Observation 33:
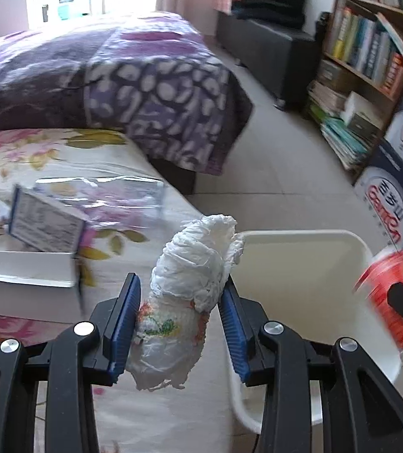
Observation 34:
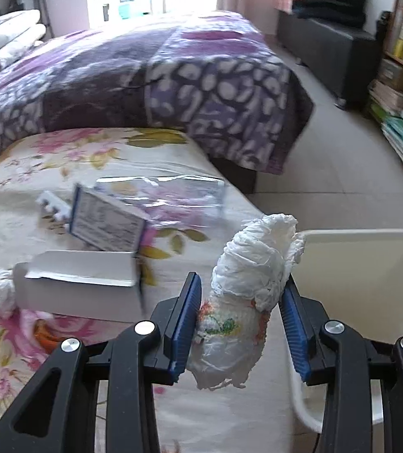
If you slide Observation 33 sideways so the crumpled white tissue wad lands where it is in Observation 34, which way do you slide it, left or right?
Right.
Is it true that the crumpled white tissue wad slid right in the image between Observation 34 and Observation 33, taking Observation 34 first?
No.
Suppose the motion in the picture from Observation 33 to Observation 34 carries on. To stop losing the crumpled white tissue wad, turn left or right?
Right.
